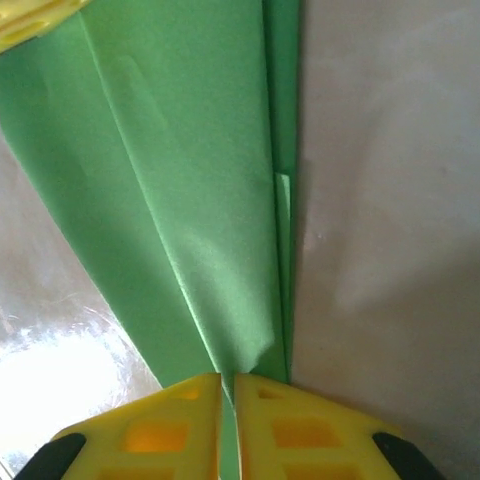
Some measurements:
### Homework: in the wrist camera image, how far above or below the gripper axis is the green paper at [134, 110] (cm)?
6.2 cm up

### Where does the green paper at [134, 110] sit, left or right, with respect to the gripper?
left

### What's the approach-axis offset to the green paper at [134, 110] from the fingertips (cm)?
about 1.6 cm

